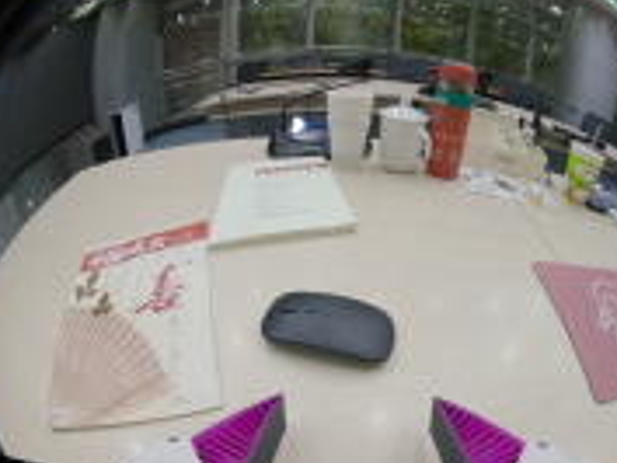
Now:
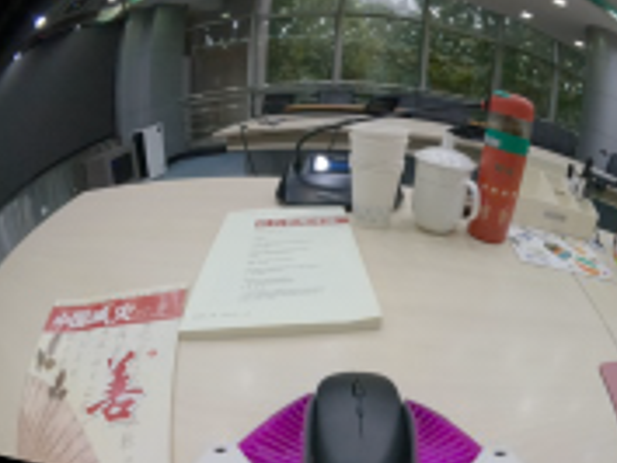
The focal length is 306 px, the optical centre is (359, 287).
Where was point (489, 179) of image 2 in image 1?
[440, 129]
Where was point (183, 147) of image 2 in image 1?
[158, 123]
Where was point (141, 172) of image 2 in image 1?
[120, 151]
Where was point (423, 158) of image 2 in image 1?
[386, 115]
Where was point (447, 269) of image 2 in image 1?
[407, 196]
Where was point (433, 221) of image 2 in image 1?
[396, 162]
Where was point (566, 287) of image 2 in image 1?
[508, 210]
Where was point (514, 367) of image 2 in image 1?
[456, 256]
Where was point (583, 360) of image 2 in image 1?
[517, 257]
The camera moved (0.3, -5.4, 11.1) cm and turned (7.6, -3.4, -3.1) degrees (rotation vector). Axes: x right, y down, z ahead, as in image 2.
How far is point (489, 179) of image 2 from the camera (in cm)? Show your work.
Match in image 1: (440, 129)
Lens distortion: too large to triangulate
Estimated depth ≈ 37.8 cm
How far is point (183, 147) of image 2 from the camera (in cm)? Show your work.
Match in image 1: (158, 123)
Lens distortion: too large to triangulate
Estimated depth ≈ 430.7 cm
